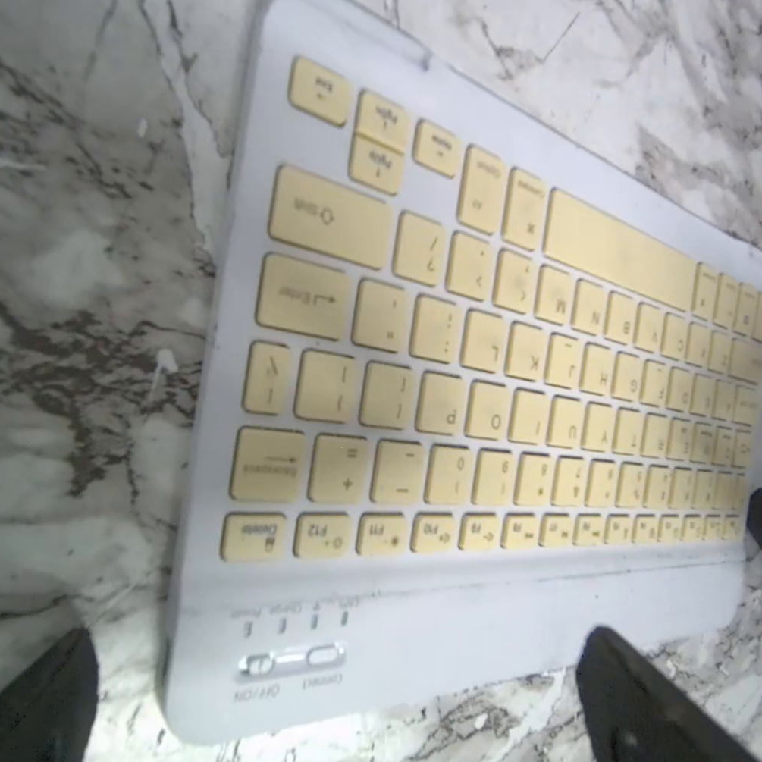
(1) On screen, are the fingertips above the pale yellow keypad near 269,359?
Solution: No.
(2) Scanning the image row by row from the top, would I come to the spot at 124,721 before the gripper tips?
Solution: No.
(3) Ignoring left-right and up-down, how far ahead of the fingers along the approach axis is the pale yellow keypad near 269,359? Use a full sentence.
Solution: Depth-wise, along the approach, the pale yellow keypad near 269,359 lies in front of the fingers by 3.3 cm.
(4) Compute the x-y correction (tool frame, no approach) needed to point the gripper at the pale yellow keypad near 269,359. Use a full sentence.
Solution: Getting the TCP in line with the pale yellow keypad near 269,359 takes 1.2 cm left and 4.1 cm up.
